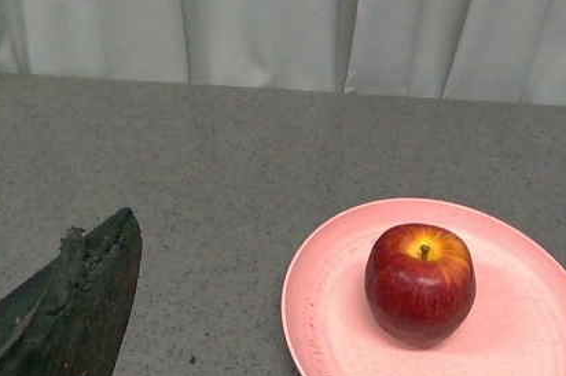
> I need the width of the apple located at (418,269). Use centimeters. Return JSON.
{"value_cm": 7.4}
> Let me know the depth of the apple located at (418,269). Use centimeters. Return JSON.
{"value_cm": 36.0}
